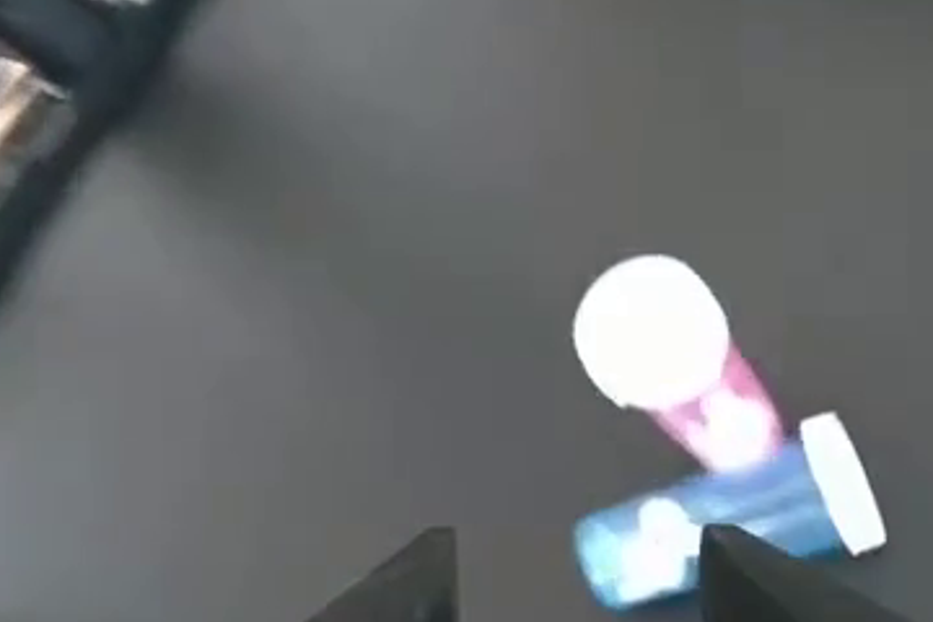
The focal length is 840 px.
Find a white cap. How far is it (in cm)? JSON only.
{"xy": [651, 322], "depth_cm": 15.7}
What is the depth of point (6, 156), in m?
0.460
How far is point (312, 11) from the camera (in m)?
0.377
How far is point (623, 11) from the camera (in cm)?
27.4
